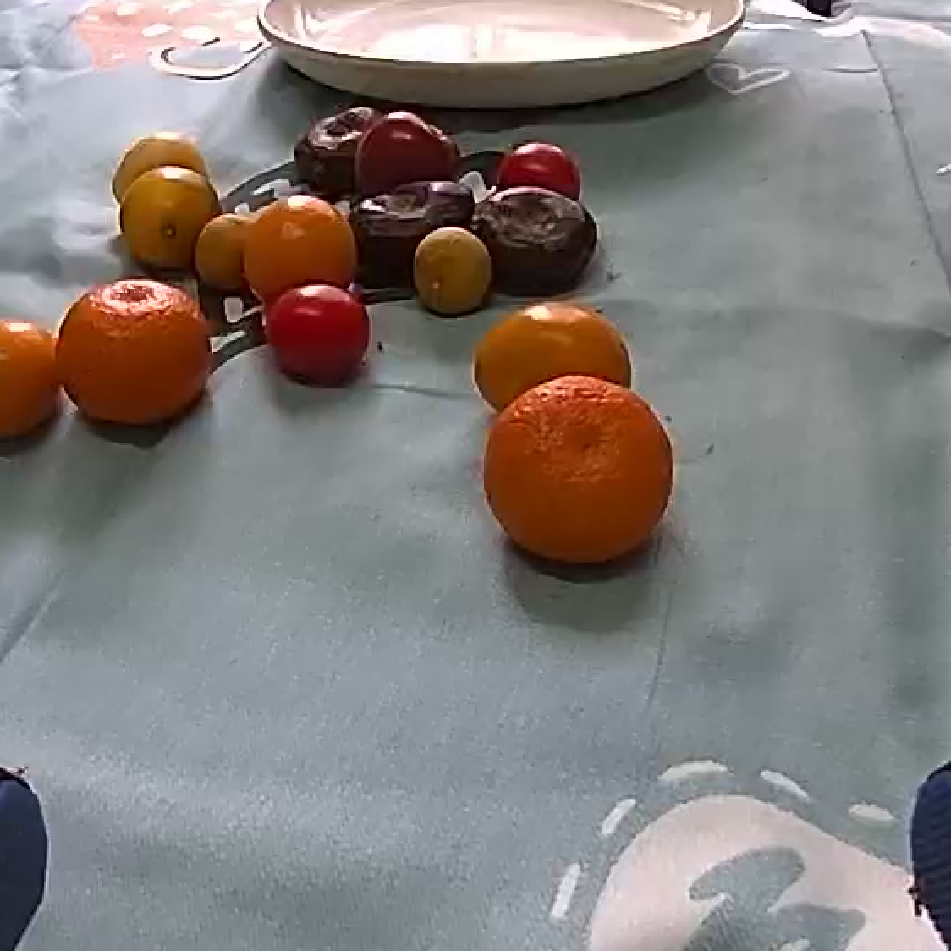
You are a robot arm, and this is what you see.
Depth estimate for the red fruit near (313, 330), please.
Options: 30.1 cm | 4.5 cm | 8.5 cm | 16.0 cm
30.1 cm
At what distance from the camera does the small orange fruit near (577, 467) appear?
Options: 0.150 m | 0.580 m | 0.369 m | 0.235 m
0.235 m
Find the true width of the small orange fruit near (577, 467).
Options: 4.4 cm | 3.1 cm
4.4 cm
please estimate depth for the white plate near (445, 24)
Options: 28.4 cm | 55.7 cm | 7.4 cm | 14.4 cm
55.7 cm
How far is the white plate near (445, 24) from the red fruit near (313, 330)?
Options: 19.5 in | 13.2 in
13.2 in
